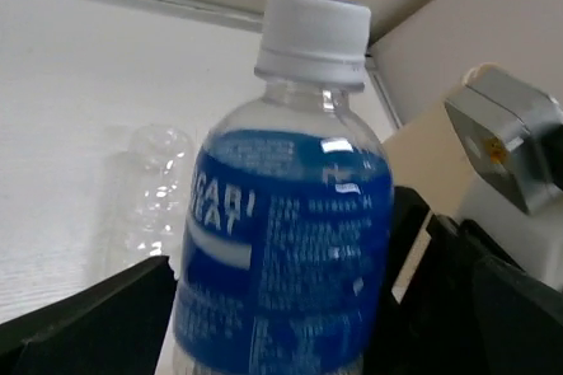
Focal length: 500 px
Am I, at my fingertips, closer than 3.7 centimeters to the blue-labelled bottle? -> yes
